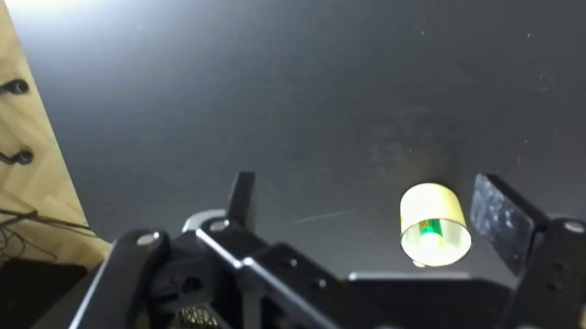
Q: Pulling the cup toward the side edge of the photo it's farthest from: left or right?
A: left
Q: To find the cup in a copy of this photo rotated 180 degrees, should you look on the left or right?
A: left
